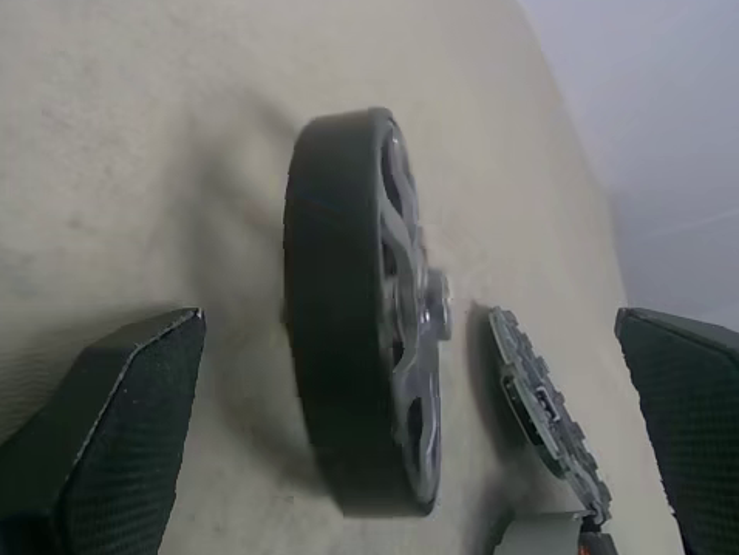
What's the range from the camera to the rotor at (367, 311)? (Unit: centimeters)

approx. 8.6 cm

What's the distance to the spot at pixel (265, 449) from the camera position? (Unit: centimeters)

approx. 10.8 cm

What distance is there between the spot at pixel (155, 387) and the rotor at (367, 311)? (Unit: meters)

approx. 0.030 m

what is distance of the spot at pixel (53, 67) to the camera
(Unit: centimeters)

approx. 8.9 cm

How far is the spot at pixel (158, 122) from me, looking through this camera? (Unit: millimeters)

approx. 105 mm

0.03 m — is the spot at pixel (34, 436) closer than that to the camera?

no

